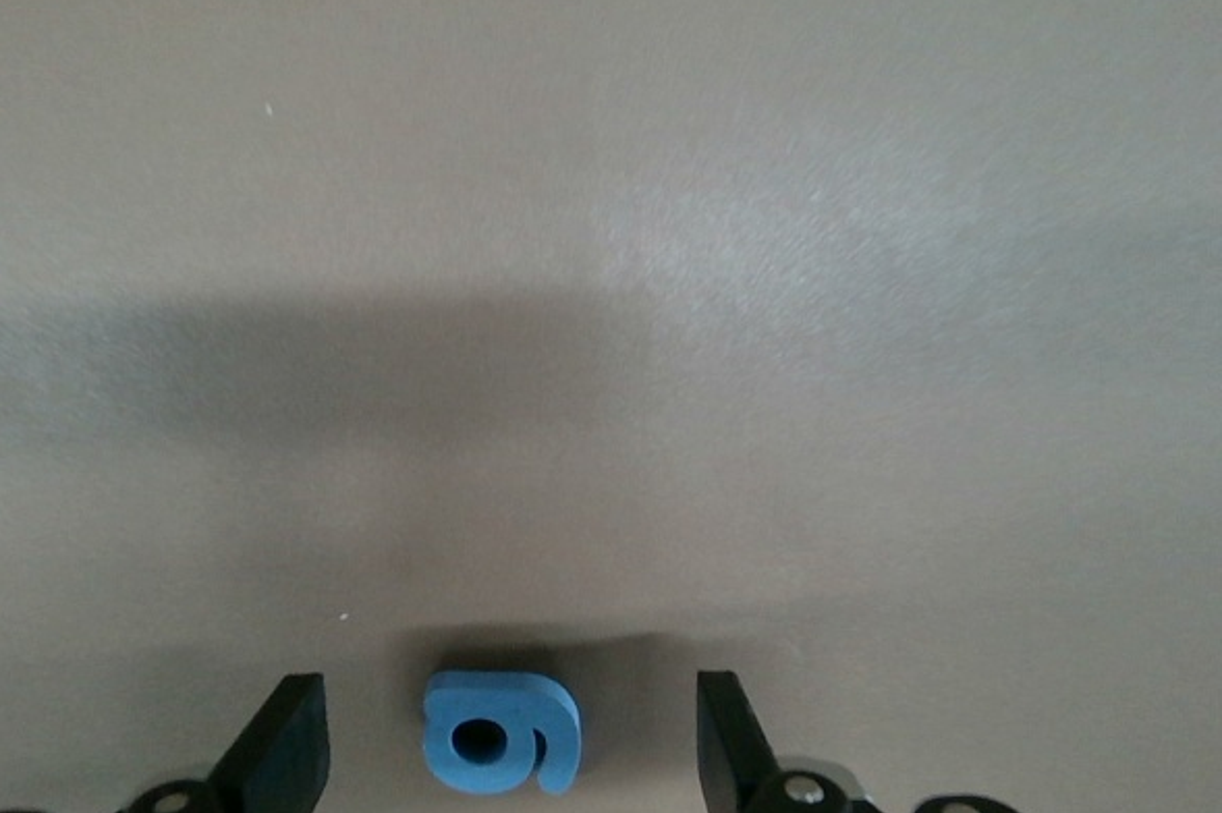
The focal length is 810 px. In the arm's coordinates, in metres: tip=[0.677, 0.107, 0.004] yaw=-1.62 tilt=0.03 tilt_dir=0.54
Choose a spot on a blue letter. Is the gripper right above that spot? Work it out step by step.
Blue letter: at (498, 733)
Where the gripper would land: (510, 701)
Error right in the picture: about -0.003 m
Error up in the picture: about -0.007 m
Picture right, in the arm's axes = (cos(yaw), sin(yaw)) = (cos(-1.62), sin(-1.62)) = (-0.049, -0.999)
Picture up, in the arm's axes = (-sin(yaw), cos(yaw)) = (0.999, -0.049)
Move = error right * picture right + error up * picture up = -0.003 * (-0.049, -0.999) + (-0.007) * (0.999, -0.049) = (-0.007, 0.003) m
New position = tip + move = (0.677, 0.107) + (-0.007, 0.003) = (0.670, 0.110) m
Length of the move = sqrt((-0.007)^2 + 0.003^2) = 0.008 m
Lined up (within 0.02 m)? 0.008 < 0.02, so yes
